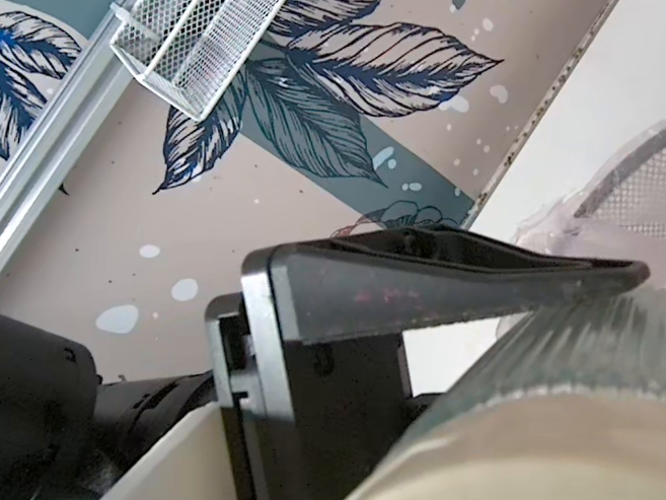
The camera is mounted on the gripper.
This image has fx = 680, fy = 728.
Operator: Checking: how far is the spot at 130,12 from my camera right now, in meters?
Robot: The distance between the lens and the spot at 130,12 is 0.592 m.
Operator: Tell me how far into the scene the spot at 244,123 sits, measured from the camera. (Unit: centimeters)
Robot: The distance between the lens and the spot at 244,123 is 70.0 cm.
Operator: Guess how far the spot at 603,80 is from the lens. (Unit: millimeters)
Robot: The spot at 603,80 appears at a camera distance of 695 mm.
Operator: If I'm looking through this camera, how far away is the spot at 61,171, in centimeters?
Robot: From the viewpoint of this photo, the spot at 61,171 is 62.4 cm away.
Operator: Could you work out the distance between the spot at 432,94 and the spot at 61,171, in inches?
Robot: The actual distance between the spot at 432,94 and the spot at 61,171 is close to 14.1 in.
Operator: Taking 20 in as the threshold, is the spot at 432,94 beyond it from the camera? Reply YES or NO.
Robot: YES.
